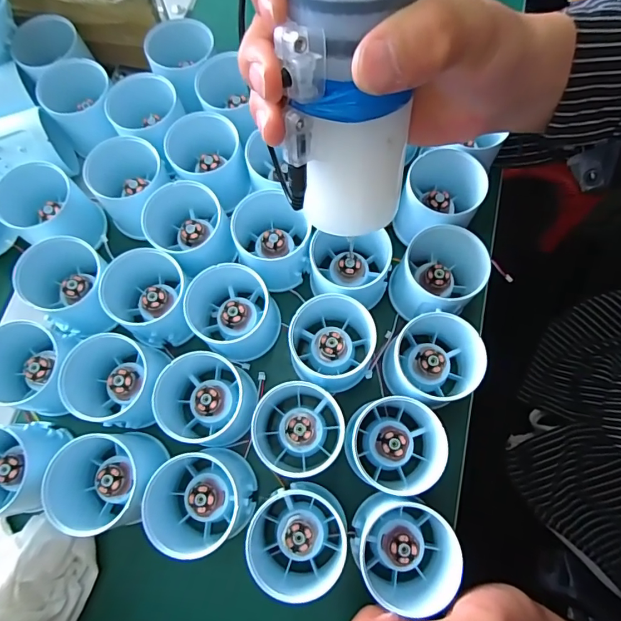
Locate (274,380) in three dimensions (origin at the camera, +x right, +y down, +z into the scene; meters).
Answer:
(-0.025, 0.048, 0.297)

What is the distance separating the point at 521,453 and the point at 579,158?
0.953ft

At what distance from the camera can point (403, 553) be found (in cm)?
23.4

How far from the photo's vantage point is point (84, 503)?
264mm

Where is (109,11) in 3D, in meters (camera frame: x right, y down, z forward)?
(-0.153, -0.228, 0.330)

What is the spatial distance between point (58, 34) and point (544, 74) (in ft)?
1.167

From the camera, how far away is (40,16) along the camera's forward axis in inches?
13.18

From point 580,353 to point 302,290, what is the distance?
1.077 ft

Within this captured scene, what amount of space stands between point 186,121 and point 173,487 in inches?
9.67

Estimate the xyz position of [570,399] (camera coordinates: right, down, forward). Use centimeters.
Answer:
(26.9, 9.2, 44.8)

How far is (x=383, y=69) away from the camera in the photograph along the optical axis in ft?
0.484

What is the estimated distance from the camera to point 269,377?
29.7cm

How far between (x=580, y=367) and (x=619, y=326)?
54 millimetres

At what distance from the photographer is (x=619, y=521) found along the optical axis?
383 mm

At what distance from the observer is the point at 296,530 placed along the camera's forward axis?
24.1 cm

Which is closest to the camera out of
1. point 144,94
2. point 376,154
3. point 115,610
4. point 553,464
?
point 376,154

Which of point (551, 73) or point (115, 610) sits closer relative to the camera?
point (551, 73)

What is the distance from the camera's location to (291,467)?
0.276 meters

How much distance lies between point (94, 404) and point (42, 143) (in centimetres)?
18.8

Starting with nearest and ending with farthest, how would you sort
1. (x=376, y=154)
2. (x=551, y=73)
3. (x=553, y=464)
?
(x=376, y=154), (x=551, y=73), (x=553, y=464)

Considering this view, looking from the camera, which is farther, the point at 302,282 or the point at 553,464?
the point at 553,464

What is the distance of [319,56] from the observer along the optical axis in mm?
159
